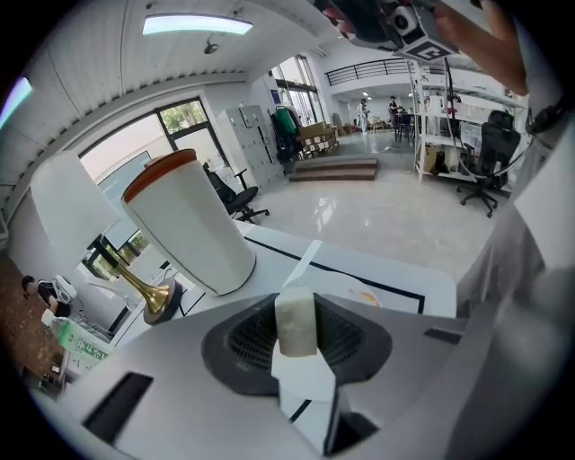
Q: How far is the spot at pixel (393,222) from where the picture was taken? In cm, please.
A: 127.3 cm.
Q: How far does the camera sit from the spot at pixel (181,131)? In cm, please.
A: 189.7 cm.
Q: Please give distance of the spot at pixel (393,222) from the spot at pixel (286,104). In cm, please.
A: 509.5 cm.
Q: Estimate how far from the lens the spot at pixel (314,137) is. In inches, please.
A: 119.1 in.
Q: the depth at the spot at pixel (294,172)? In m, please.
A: 3.267 m.
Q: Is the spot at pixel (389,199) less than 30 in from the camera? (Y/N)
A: N.
